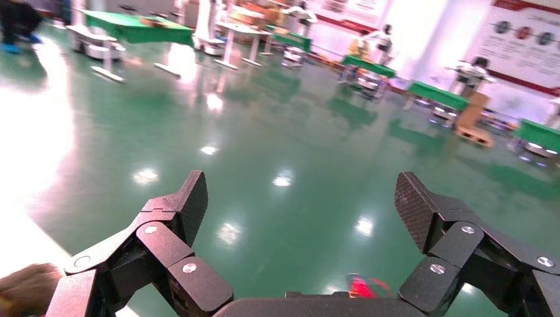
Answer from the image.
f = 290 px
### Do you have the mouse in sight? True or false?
False.

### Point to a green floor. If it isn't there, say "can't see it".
column 284, row 131

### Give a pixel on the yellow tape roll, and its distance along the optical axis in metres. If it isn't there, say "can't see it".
can't see it

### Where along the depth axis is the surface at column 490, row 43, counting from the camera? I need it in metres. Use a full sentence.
The surface at column 490, row 43 has a depth from the camera of 4.84 m.

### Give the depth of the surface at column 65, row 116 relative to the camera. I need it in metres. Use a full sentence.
Seen from the camera, the surface at column 65, row 116 lies at a depth of 2.23 m.

